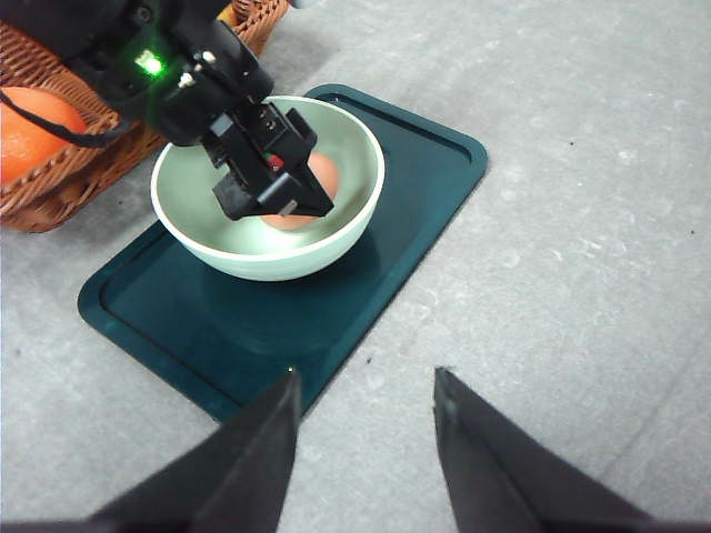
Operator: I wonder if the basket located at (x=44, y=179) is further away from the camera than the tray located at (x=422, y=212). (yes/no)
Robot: No
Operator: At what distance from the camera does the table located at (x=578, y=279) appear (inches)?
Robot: 12.7 inches
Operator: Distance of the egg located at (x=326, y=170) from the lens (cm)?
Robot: 32.6 centimetres
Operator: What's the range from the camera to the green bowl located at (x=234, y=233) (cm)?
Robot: 32.7 centimetres
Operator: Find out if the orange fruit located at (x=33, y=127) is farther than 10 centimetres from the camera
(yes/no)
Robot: Yes
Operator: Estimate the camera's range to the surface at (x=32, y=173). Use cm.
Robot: 28.5 centimetres
